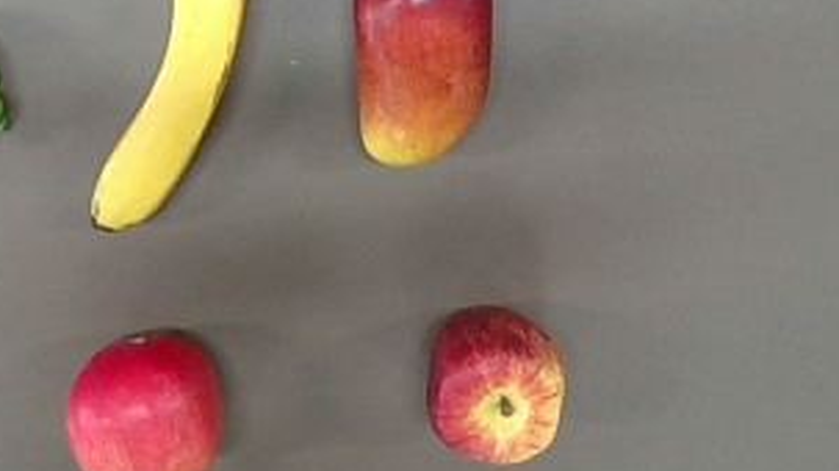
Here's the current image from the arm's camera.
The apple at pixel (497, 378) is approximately 2.5 inches in width.
